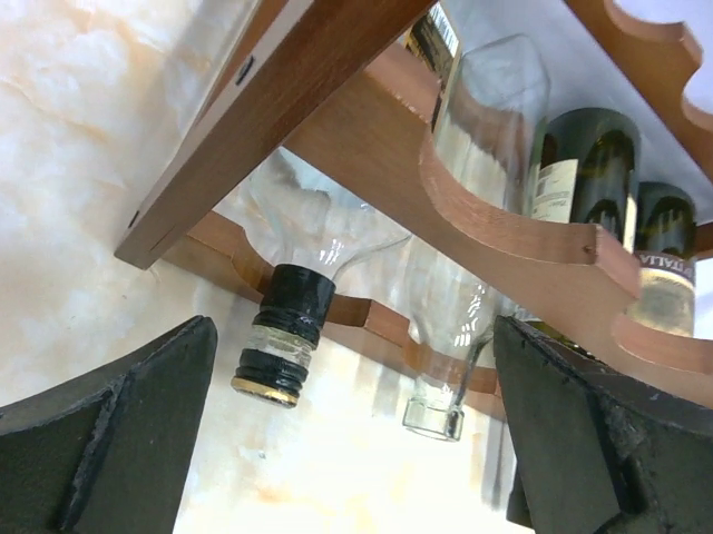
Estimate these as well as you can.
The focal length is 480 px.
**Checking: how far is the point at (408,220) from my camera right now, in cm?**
14.2 cm or so.

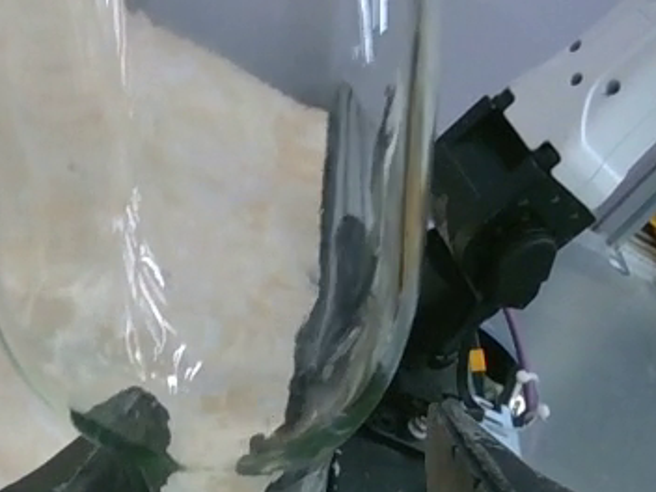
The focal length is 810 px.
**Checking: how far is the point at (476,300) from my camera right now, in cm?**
44.6 cm or so.

